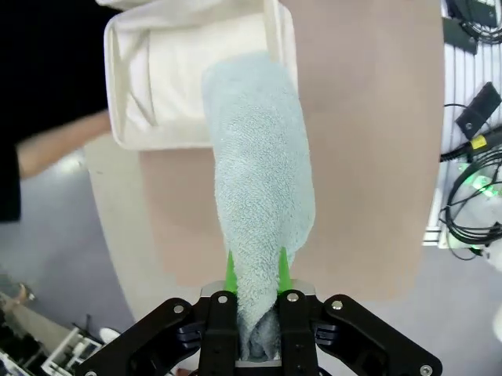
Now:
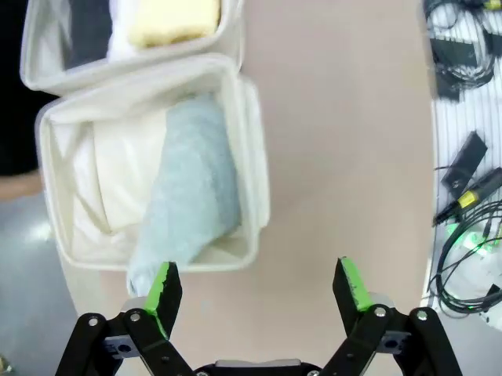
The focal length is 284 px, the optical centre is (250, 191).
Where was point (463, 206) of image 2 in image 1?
[474, 147]
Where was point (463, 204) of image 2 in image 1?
[475, 145]
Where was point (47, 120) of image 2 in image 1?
[112, 27]
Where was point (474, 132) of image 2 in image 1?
[490, 83]
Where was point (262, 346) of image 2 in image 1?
hidden
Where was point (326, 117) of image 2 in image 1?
[351, 40]
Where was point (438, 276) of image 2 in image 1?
[447, 208]
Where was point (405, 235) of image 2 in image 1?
[415, 152]
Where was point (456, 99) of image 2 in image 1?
[473, 52]
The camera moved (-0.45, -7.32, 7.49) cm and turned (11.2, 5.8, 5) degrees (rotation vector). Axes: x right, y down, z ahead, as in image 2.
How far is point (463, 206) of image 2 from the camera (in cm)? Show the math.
In image 1: (474, 147)
Lens distortion: too large to triangulate
Depth ≈ 49.9 cm
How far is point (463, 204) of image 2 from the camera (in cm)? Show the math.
In image 1: (475, 145)
Lens distortion: too large to triangulate
Depth ≈ 49.9 cm
